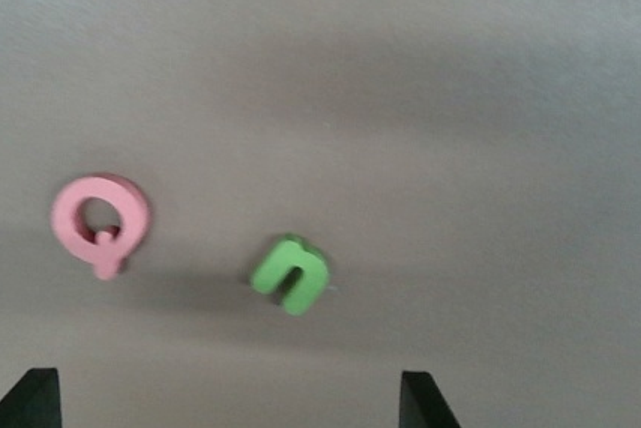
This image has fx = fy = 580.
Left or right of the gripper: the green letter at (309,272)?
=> Right.
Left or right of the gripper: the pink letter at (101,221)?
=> Left.
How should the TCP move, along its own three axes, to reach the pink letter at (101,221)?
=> Left 51 millimetres, then up 43 millimetres, then forward 58 millimetres.
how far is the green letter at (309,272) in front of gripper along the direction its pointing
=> Around 53 millimetres.
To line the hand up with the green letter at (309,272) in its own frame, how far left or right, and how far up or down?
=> Right 26 millimetres, then up 25 millimetres.
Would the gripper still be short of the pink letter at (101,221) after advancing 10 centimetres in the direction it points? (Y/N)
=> N.
